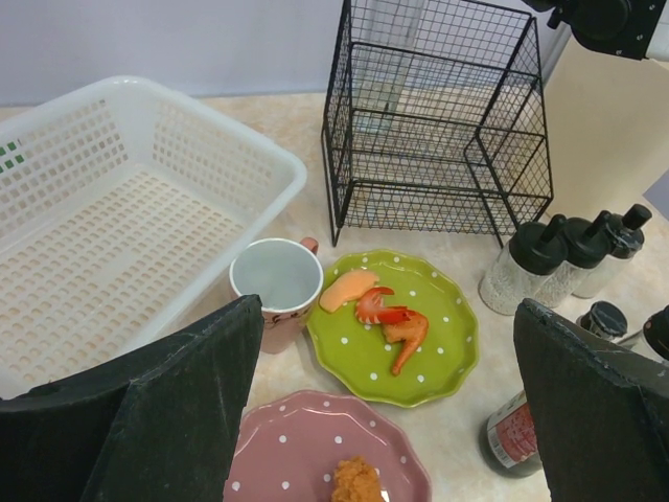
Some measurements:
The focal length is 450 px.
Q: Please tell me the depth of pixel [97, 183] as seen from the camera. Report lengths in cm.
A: 55.7 cm
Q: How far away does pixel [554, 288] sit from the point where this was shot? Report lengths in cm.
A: 52.5 cm
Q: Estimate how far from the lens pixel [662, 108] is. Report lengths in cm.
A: 49.3 cm
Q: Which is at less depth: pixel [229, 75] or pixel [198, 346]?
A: pixel [198, 346]
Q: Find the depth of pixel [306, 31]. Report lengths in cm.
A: 73.7 cm
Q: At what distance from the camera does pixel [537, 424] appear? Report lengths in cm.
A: 11.9 cm
